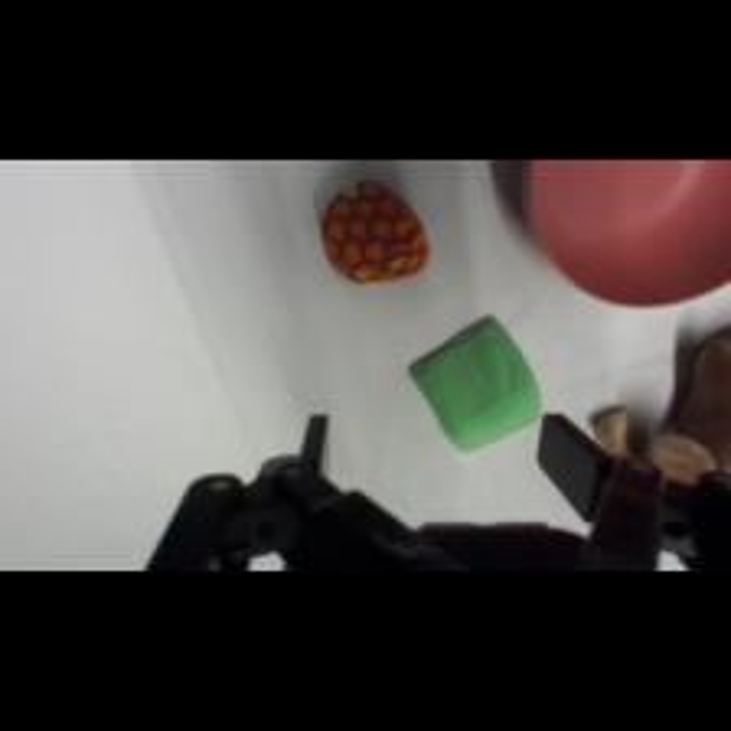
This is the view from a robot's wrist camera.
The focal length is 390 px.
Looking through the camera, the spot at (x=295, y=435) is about 36.1 centimetres away.
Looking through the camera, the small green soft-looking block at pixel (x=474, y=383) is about 30.4 centimetres away.
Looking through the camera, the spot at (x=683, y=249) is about 27.0 centimetres away.
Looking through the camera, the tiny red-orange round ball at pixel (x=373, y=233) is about 24.4 centimetres away.
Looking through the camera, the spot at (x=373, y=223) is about 24.3 centimetres away.
